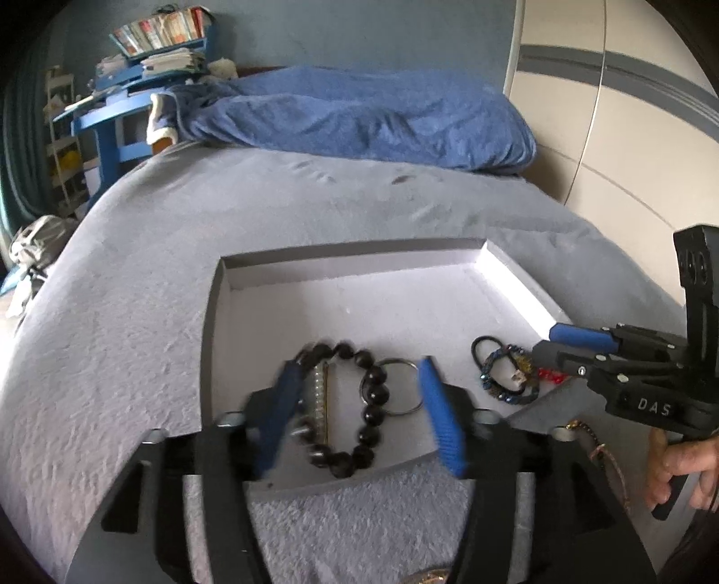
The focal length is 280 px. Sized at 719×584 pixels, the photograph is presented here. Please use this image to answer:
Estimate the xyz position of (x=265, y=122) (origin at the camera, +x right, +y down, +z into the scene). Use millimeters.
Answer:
(-292, -543, 706)

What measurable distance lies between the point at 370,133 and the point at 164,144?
2.204 ft

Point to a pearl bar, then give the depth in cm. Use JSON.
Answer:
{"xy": [319, 395], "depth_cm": 16.8}

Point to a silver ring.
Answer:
[396,387]

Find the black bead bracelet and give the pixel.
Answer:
(375, 395)

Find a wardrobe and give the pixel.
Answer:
(629,135)

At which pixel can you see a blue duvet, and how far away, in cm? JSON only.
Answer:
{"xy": [360, 117], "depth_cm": 74.7}

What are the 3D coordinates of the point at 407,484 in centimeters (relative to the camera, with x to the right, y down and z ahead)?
(2.8, 10.8, 13.1)

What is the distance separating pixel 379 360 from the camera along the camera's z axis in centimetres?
20.0

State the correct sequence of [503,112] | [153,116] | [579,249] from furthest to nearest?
[503,112] > [153,116] > [579,249]

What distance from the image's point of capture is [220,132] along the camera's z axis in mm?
667

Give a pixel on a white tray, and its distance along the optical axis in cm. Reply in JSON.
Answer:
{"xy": [351, 252], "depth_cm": 25.5}

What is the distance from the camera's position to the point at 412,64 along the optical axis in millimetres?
1212

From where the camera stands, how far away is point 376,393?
0.548 ft

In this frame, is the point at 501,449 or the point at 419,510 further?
the point at 419,510

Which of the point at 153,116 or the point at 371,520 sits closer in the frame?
the point at 371,520

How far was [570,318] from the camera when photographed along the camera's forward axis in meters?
0.268

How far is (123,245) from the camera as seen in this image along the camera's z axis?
0.265 m

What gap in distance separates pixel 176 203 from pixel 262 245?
23.1cm

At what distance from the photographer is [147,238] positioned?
28.6 cm

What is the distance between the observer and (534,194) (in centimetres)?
74.4

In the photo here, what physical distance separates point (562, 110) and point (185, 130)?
183.4cm

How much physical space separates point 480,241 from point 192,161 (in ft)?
2.265
